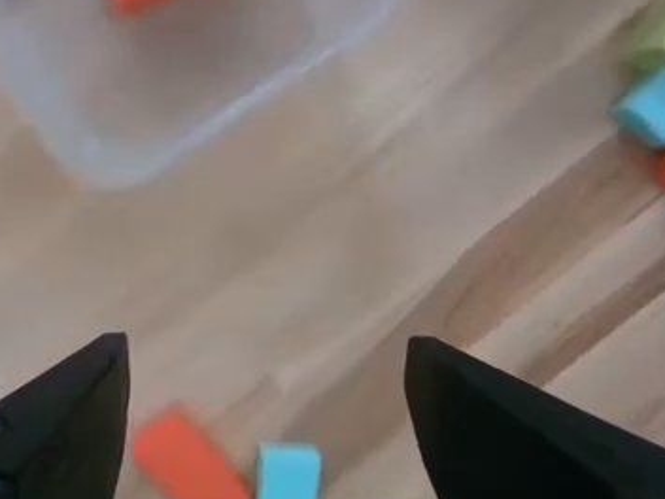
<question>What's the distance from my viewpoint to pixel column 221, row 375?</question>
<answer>About 30.0 centimeters from the camera.</answer>
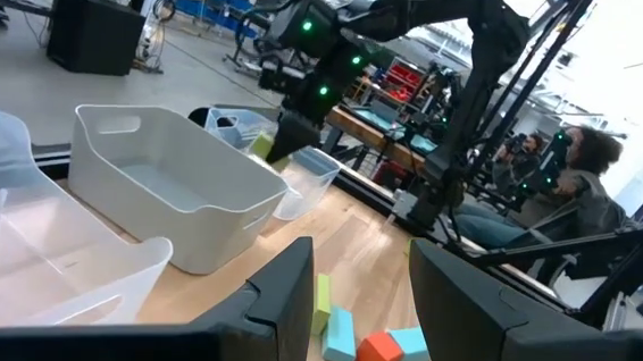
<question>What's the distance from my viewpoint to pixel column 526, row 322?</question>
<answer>About 5.8 centimeters from the camera.</answer>
